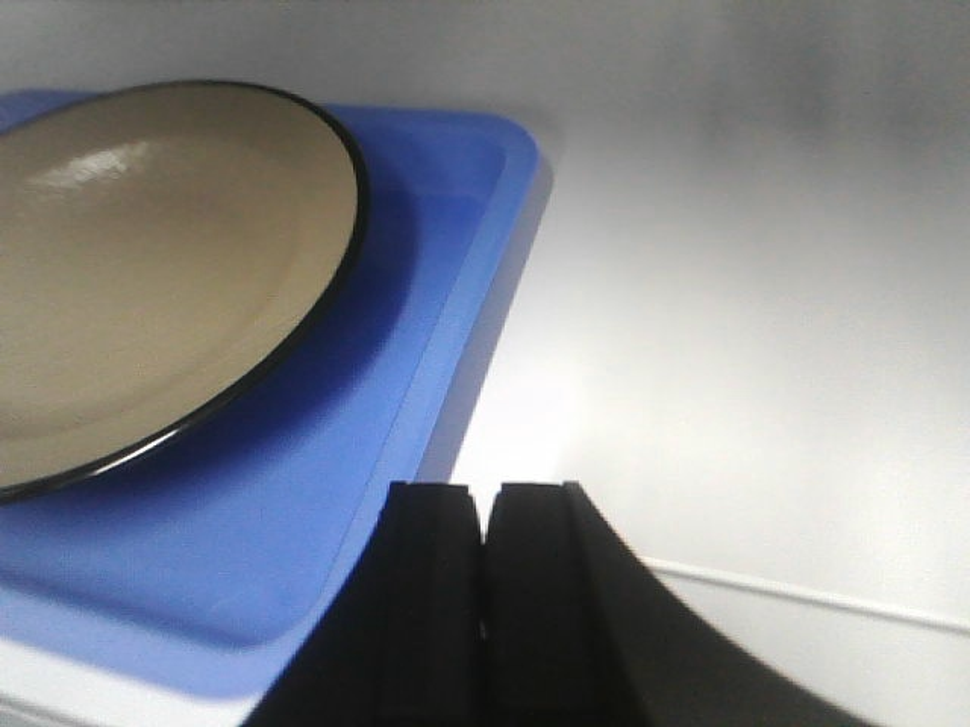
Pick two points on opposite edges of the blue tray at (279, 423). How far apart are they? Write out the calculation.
Actual size: about 27.2 cm
Opposite edges: (86, 660), (520, 129)
Size in pixels = sqrt((520 - 86)^2 + (660 - 129)^2) = 686 px
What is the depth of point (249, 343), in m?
0.28
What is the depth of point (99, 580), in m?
0.26
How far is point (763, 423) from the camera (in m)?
0.28
